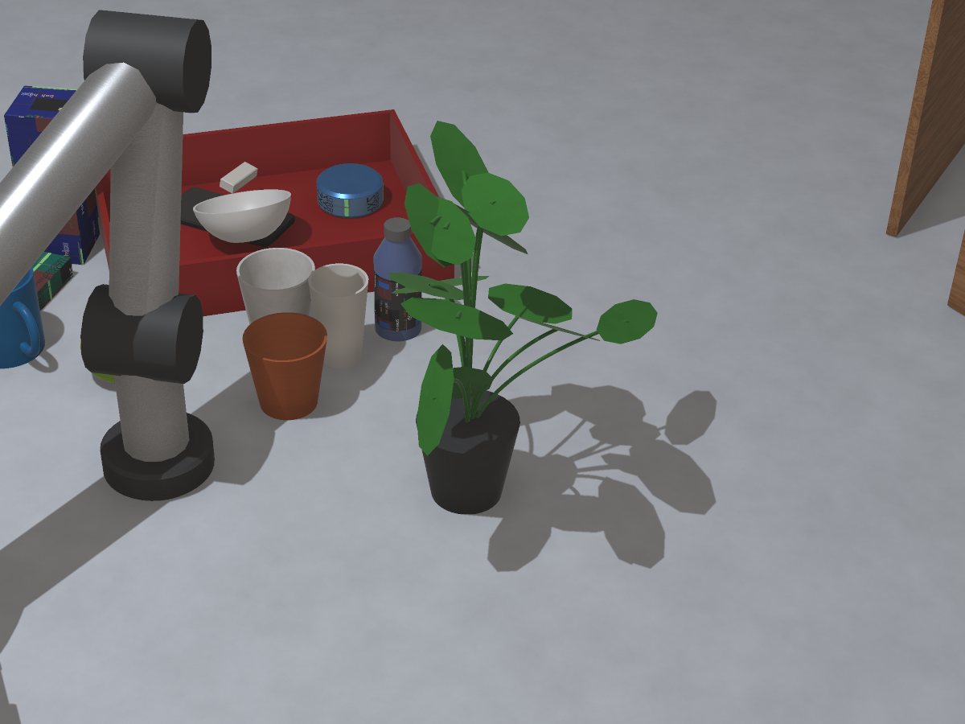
I'd like the distance from the camera to the can at pixel (x=350, y=191). (in m) No need to be exact. Digits only.
2.1

Need depth of the block at pixel (x=238, y=177) from the camera. (in m) No need to be exact. Digits only.
2.1

Okay, the cup at pixel (x=340, y=310) versus pixel (x=938, y=685): which one's closer to the camera?
pixel (x=938, y=685)

For this image, determine the depth of the mug at pixel (x=21, y=325). (in m) No need to be exact. Digits only.
1.8

Is pixel (x=19, y=609) or is pixel (x=221, y=218) the farther one from the camera?
pixel (x=221, y=218)

Pixel (x=66, y=446) is how far from the camera (m)? No need to be exact. Digits only.
1.8

